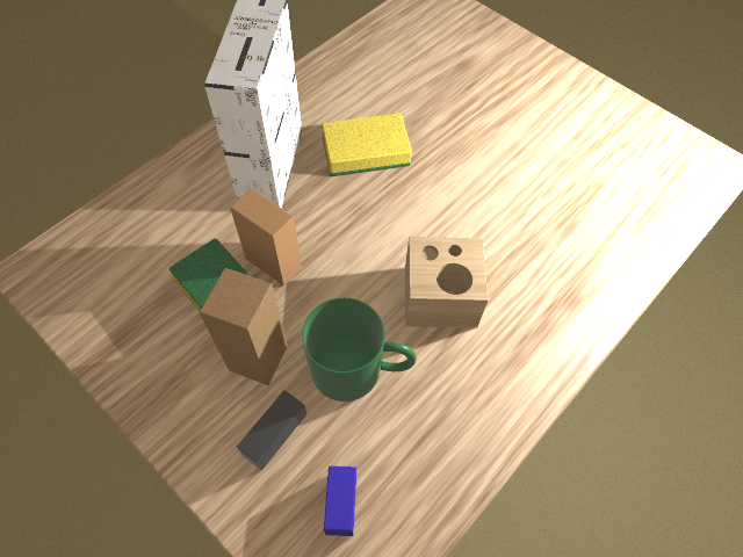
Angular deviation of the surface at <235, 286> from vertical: 90°
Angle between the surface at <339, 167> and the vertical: 1°
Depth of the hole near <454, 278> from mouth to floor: 6.4 centimeters
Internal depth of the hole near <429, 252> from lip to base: 0.7 centimeters
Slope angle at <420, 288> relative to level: 0°
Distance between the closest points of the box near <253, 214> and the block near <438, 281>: 12.6 centimeters
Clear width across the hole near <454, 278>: 4.0 centimeters
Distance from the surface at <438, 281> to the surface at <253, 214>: 21.9 centimeters
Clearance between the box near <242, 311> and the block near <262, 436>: 2.7 centimeters
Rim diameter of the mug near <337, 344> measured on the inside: 7.9 centimeters
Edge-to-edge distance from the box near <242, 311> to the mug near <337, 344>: 3.0 centimeters
